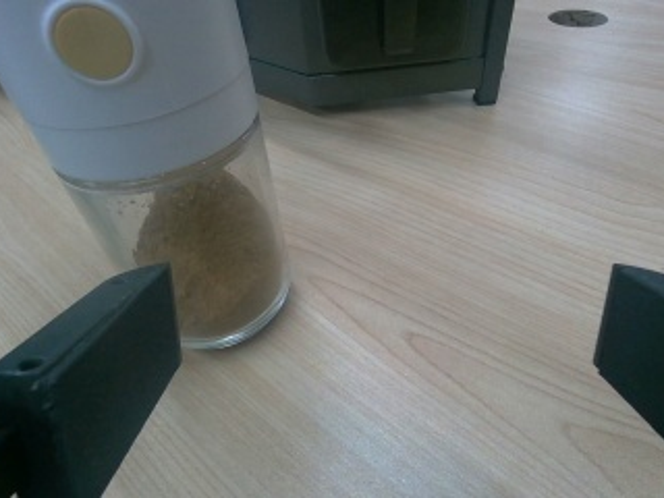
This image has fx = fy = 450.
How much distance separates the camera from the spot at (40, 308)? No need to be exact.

17 centimetres

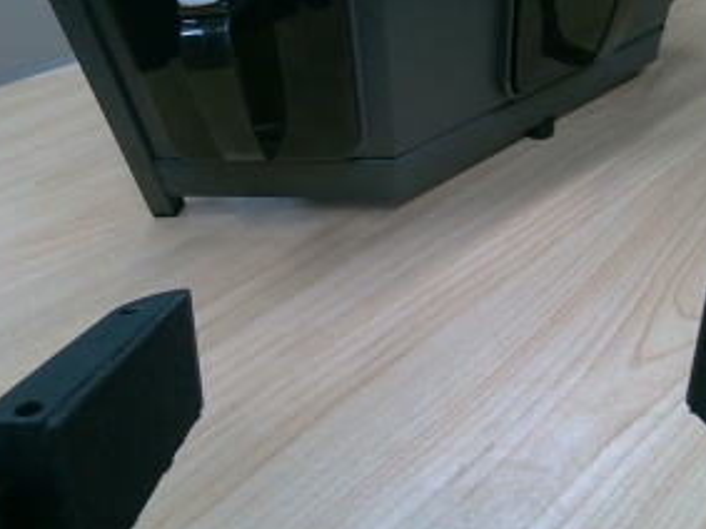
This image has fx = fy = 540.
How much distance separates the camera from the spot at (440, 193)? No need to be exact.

25 centimetres

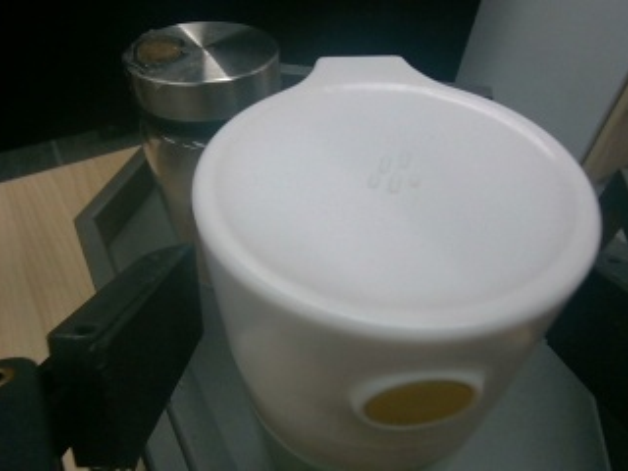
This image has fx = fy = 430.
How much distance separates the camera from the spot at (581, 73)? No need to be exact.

117 centimetres

